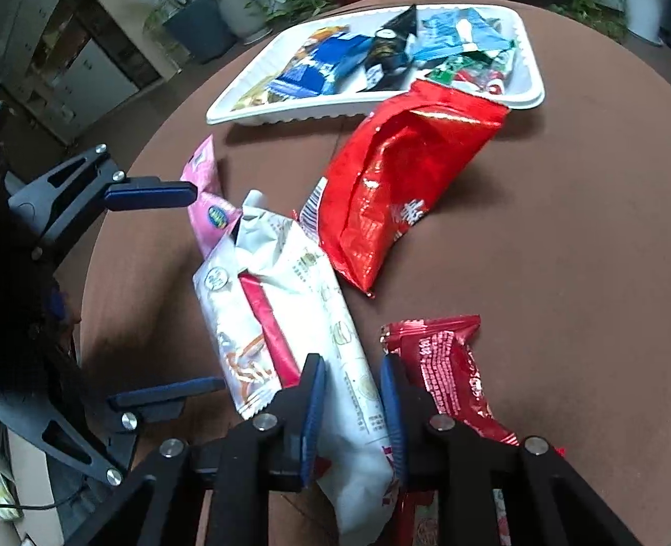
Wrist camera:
Prompt: How far from the camera would you say pixel (284, 463) is? (Unit: inches) Reply in plain English.
Response: Somewhere near 2.6 inches.

Prompt: How far from the camera would you say pixel (186, 282) is? (Unit: inches) Reply in plain English.
Response: Somewhere near 8.2 inches.

Prompt: How far from the camera would you say pixel (342, 408) is? (Unit: inches) Reply in plain English.
Response: Somewhere near 4.5 inches.

Prompt: How far from the camera would you say pixel (120, 114) is? (Unit: inches) Reply in plain English.
Response: Somewhere near 92.4 inches.

